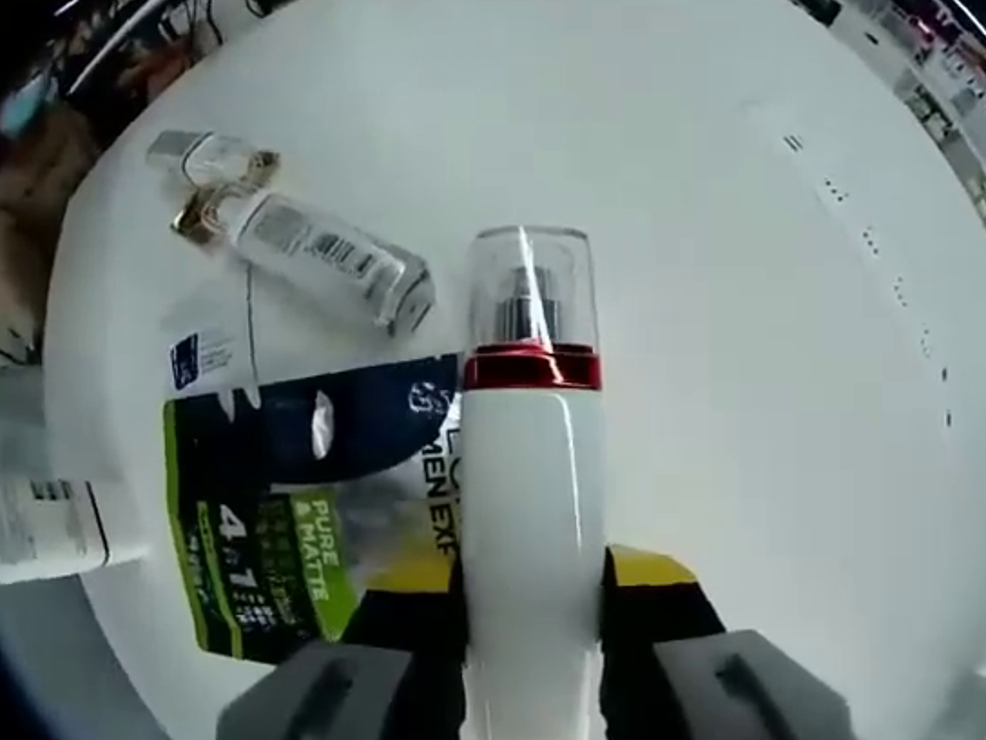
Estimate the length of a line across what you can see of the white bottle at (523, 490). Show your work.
Physical size ≈ 3.7 cm
Edges: (461, 490), (600, 490)
Size in pixels = 600 - 461 = 139 px
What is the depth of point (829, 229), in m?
0.160
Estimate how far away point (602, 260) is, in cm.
14.3
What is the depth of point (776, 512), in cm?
12.9
